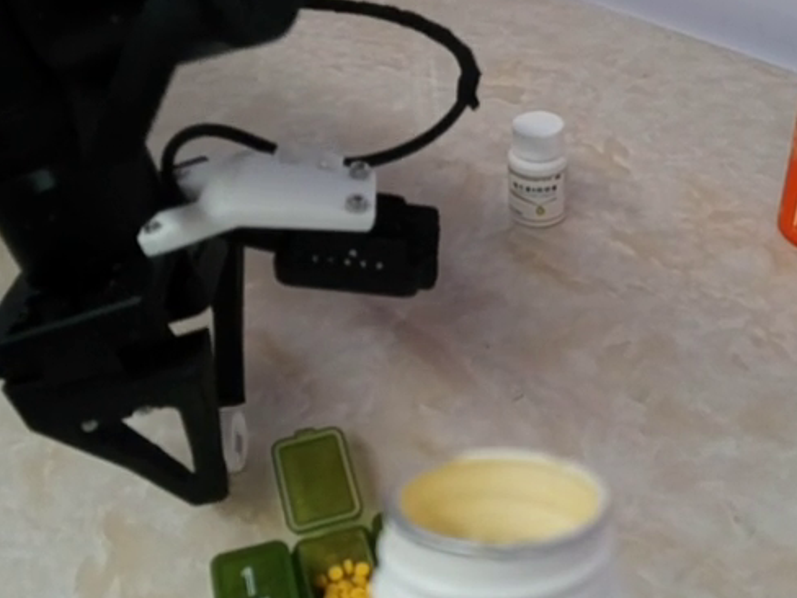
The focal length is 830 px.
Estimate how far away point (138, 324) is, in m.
0.228
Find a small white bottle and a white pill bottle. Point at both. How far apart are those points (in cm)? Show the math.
Small white bottle: pixel (538, 131), depth ≈ 44.1 cm
White pill bottle: pixel (498, 553), depth ≈ 6.8 cm
Difference in the image plane ≈ 9.3 cm
Depth difference = 44.1 − 6.8 = 37.3 cm
Total distance = √(difference in the image plane² + depth difference²) = √(9.3² + 37.3²) = 38.4 cm
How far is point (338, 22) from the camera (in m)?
0.750
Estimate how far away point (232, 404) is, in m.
0.334
